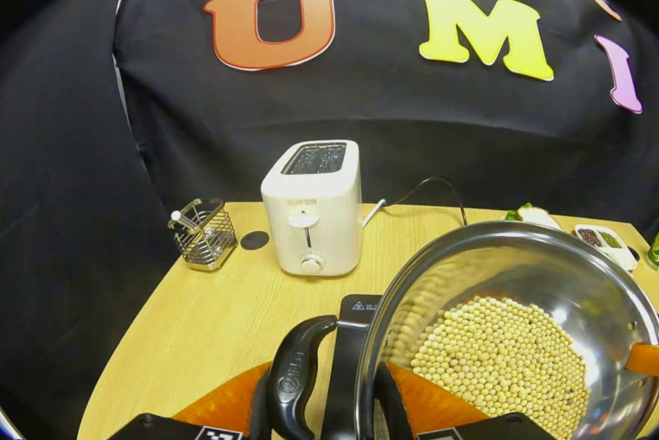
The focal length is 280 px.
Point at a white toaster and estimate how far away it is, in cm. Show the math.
Pixel: (312, 180)
Opposite edges: (266, 211), (360, 206)
Apparent span = √((360 - 266)² + (211 - 206)²) = 94 px
Real span ≈ 11.3 cm
Depth = focal length · real span / apparent span = 280 · 11.3 / 94 = 33.7 cm
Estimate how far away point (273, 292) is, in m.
0.366
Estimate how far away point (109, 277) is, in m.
0.496
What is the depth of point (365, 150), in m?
0.547
